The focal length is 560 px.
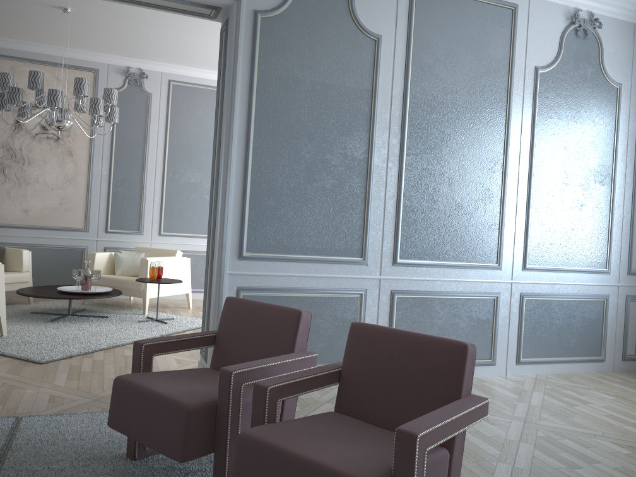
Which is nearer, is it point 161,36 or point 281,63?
point 281,63

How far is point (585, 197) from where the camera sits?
412 cm

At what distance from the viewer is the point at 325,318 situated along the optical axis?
11.3 ft

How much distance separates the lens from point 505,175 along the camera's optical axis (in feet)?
12.6

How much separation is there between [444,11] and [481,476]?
281cm

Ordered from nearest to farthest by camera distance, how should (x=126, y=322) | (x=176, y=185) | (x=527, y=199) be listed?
(x=527, y=199)
(x=126, y=322)
(x=176, y=185)

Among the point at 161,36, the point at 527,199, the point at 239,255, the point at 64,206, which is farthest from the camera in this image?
the point at 64,206

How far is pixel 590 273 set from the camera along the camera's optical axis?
4.17 meters

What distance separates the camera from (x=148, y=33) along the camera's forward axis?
542 centimetres

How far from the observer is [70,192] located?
6.23 metres

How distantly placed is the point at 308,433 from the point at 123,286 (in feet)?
14.1

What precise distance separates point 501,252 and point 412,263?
0.70 meters

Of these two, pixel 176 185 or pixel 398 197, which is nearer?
pixel 398 197

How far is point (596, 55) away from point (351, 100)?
6.67ft

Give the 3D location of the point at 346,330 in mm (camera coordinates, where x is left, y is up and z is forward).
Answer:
(-174, -569, 3481)

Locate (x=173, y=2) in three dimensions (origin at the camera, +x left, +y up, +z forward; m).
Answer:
(0.81, 1.33, 3.13)

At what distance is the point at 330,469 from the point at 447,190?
2607mm

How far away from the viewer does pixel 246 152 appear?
3.21 metres

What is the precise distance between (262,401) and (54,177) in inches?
211

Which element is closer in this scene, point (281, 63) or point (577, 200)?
point (281, 63)

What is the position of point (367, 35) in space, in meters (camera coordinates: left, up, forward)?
(-0.31, 1.26, 3.45)

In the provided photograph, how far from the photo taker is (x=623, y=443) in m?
2.73

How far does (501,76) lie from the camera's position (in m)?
3.82
